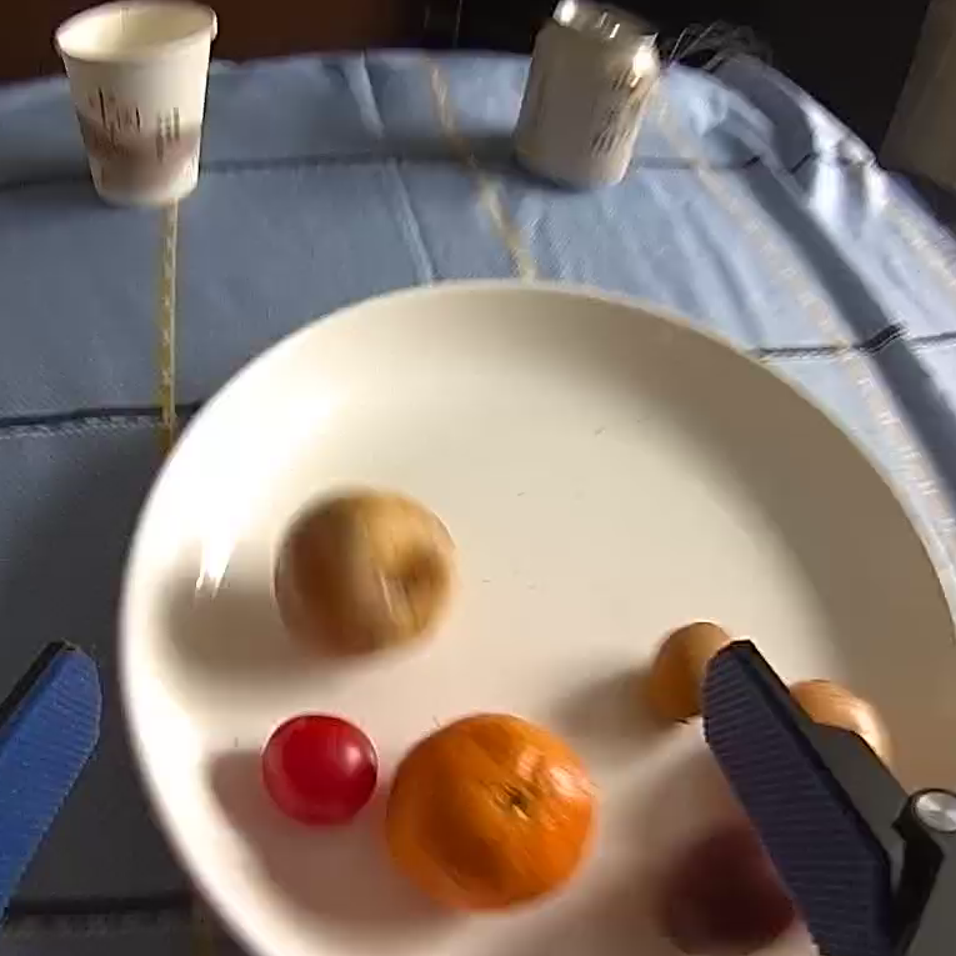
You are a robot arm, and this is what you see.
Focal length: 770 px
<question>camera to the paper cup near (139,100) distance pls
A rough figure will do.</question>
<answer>~29 cm</answer>
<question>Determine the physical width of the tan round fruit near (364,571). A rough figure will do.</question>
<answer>~4 cm</answer>
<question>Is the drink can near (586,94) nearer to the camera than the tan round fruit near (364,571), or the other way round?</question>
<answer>the tan round fruit</answer>
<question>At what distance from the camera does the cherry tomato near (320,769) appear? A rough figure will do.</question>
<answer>~16 cm</answer>
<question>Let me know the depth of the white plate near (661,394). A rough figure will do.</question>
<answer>~28 cm</answer>
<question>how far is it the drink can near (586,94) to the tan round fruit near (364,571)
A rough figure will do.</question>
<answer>~28 cm</answer>
